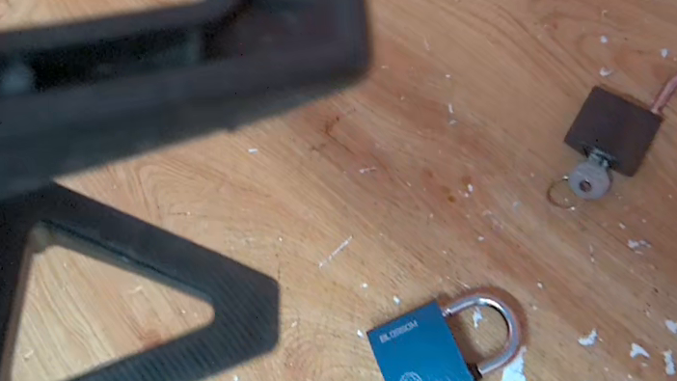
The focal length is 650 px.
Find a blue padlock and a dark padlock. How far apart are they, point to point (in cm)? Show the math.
Blue padlock: pixel (429, 374), depth ≈ 27.4 cm
Dark padlock: pixel (615, 125), depth ≈ 29.7 cm
Difference in the image plane ≈ 13.4 cm
Depth difference = 29.7 − 27.4 = 2.3 cm
Straight-line distance = √(difference in the image plane² + depth difference²) = √(13.4² + 2.3²) = 13.6 cm
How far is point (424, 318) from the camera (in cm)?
28.5
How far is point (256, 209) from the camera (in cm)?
35.1
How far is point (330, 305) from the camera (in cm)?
31.6
